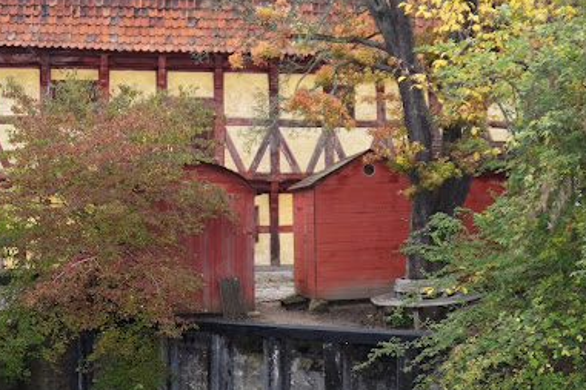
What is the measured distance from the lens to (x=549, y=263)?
8251 millimetres

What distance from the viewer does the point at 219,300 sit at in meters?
13.8

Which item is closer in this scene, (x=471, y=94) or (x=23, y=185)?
(x=471, y=94)

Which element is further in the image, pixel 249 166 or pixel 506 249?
pixel 249 166

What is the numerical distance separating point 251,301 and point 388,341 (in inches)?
155

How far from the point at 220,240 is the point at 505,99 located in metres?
6.36

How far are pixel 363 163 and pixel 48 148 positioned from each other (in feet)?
17.8

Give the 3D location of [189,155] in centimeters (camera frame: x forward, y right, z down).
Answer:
(1322, -163, -62)

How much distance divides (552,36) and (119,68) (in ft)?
40.5

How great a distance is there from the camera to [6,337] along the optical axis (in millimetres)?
13637

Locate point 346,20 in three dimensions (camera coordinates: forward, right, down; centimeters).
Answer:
(1410, 90, -291)

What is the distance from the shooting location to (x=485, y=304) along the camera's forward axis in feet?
29.0

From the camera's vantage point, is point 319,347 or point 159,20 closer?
point 319,347

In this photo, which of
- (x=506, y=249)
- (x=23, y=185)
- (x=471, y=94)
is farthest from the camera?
(x=23, y=185)

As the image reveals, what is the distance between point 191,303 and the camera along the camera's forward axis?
13.2 meters

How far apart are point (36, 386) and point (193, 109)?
5717 millimetres

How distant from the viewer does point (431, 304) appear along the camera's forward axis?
1142cm

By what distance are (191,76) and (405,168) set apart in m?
7.79

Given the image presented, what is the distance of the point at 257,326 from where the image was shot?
40.0 feet

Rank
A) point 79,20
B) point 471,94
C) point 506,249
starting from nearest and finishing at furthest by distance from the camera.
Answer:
1. point 506,249
2. point 471,94
3. point 79,20

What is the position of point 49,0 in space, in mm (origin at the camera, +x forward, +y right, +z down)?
(19021, -5491, -4390)

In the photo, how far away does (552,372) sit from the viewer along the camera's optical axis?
7788 millimetres

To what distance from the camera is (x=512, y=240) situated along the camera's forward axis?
811 centimetres
